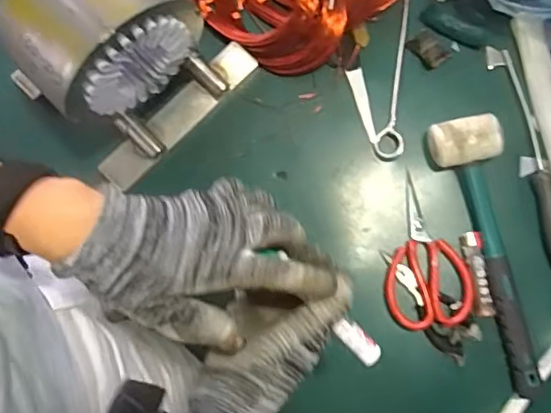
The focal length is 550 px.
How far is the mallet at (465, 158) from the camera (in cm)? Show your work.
Edge pixels: (461, 117), (518, 396)
Physical size ~ 29.7 cm
Size in the image = sqrt((518 - 461)**2 + (396 - 117)**2) = 285 px
Distance = focal length * physical size / size in the image = 550 * 29.7 / 285 = 57.3 cm
